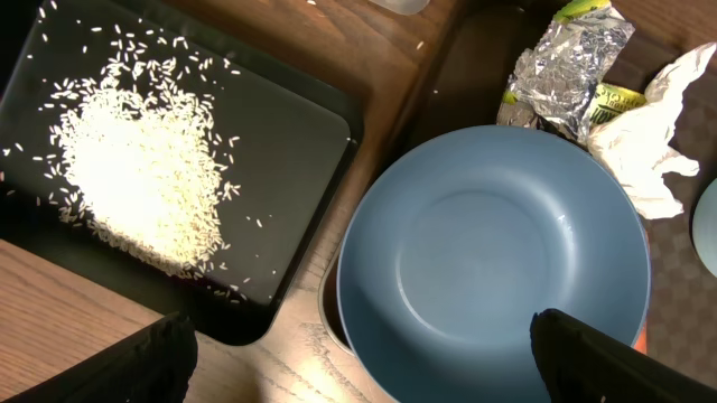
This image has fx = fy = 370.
Of two statements, 'the rice is left of the centre' and 'the rice is right of the centre', which is true, the second or the first?
=> the first
After turning this image 90 degrees to the right, is the foil ball in the bottom or top half?
=> bottom
If this photo were mirrored horizontally, on which side of the gripper would the rice appear, right or left?
=> right
Gust hitting the foil ball on its outward-facing side: would it move left or right in the photo?
=> left
